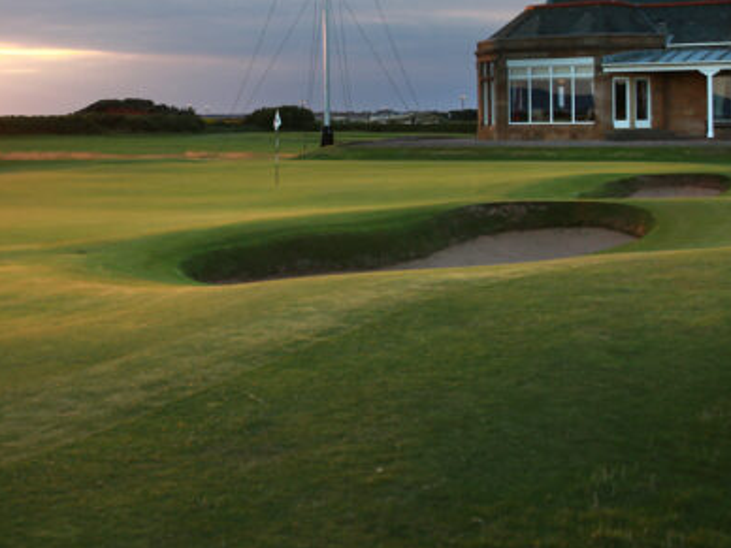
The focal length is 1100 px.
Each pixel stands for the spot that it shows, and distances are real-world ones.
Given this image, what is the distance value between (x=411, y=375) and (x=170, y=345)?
234 centimetres

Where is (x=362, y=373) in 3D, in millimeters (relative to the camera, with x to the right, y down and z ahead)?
(-41, 760, 8794)

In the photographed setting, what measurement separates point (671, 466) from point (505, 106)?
4815 cm

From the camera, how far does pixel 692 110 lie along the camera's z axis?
51.7 metres

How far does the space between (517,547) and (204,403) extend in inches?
108

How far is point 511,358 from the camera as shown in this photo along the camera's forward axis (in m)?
9.11

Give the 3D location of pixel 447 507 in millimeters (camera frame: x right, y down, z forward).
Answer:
(443, 1300, 6525)

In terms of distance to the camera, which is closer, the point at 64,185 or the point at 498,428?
the point at 498,428

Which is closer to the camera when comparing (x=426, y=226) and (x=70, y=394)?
(x=70, y=394)

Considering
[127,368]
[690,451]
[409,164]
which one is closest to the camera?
[690,451]

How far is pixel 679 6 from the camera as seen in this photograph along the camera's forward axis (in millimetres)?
54320

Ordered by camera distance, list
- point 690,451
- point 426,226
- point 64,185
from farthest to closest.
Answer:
point 64,185
point 426,226
point 690,451

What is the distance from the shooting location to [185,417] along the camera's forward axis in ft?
25.4

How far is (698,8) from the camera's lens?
2124 inches

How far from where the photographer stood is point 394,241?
2041 centimetres

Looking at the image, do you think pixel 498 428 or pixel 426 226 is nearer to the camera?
pixel 498 428

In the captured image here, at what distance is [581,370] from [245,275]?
969 cm

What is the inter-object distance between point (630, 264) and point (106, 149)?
44.1 meters

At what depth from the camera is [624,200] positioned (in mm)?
23964

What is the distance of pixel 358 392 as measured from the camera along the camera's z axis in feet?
27.3

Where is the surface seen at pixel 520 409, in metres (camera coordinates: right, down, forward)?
(1.06, 0.92, 7.98)

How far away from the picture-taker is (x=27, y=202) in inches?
1038

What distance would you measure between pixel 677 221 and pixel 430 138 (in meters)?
36.8
